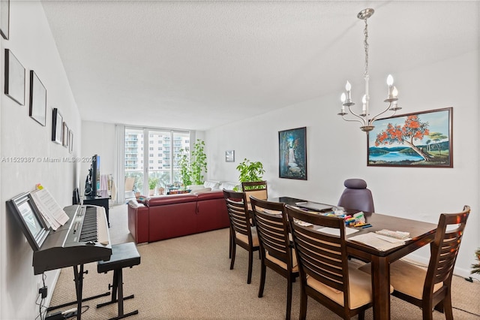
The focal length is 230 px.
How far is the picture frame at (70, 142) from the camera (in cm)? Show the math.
Endpoints: (70, 129), (70, 153)
Real size ~ 39.7 cm
Size in pixels = 153 - 129 = 24 px
Distance = focal length * real size / size in pixels = 230 * 39.7 / 24 = 380.5 cm
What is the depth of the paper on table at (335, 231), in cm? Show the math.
Endpoints: (316, 230), (359, 230)
Real size ~ 33.3 cm
Size in pixels = 359 - 316 = 43 px
Distance = focal length * real size / size in pixels = 230 * 33.3 / 43 = 178.1 cm
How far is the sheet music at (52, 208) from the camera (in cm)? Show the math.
Endpoints: (36, 188), (62, 225)
Real size ~ 31.0 cm
Size in pixels = sqrt((62 - 36)**2 + (225 - 188)**2) = 45 px
Distance = focal length * real size / size in pixels = 230 * 31.0 / 45 = 158.4 cm
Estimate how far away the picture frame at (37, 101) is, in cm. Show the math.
Endpoints: (30, 70), (44, 126)
Real size ~ 41.8 cm
Size in pixels = sqrt((44 - 30)**2 + (126 - 70)**2) = 58 px
Distance = focal length * real size / size in pixels = 230 * 41.8 / 58 = 165.8 cm
